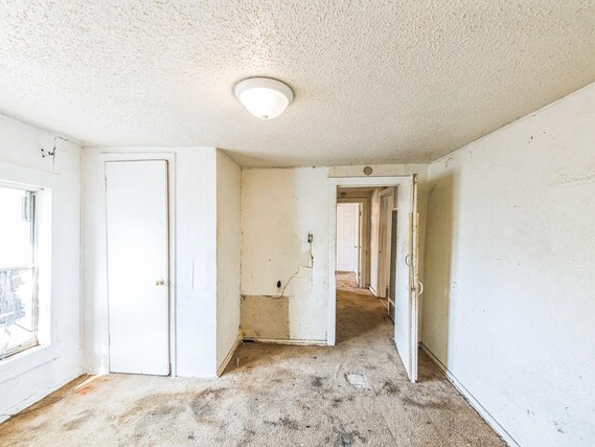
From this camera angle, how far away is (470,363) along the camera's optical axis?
7.13 ft

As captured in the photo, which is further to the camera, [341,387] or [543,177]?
[341,387]

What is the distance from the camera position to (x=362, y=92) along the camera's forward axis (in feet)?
4.50

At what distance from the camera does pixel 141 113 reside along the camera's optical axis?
163 cm

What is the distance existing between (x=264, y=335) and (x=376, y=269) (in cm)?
287

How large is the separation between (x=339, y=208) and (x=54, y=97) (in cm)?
723

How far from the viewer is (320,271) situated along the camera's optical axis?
316cm

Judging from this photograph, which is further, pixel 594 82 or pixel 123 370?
pixel 123 370

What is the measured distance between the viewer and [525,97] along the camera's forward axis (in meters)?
1.45

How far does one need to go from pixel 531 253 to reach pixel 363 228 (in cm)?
443

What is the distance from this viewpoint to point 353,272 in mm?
7576

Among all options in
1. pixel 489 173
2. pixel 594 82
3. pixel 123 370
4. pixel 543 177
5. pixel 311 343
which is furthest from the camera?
pixel 311 343

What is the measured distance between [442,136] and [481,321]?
1482 mm

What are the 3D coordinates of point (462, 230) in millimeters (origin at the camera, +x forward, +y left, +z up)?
(2342, -1458, -66)

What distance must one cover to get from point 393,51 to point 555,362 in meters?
1.81

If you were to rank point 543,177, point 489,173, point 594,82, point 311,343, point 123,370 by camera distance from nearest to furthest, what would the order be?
point 594,82 → point 543,177 → point 489,173 → point 123,370 → point 311,343

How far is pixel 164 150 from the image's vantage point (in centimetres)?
235

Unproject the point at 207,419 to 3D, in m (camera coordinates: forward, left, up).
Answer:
(1.86, 0.66, -1.43)

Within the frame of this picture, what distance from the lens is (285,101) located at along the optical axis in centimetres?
134

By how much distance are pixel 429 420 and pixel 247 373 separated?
154 cm

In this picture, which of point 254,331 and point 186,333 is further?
point 254,331

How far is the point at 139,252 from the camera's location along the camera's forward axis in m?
2.34

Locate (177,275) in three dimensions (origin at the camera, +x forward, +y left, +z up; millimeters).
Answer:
(2355, 1120, -486)
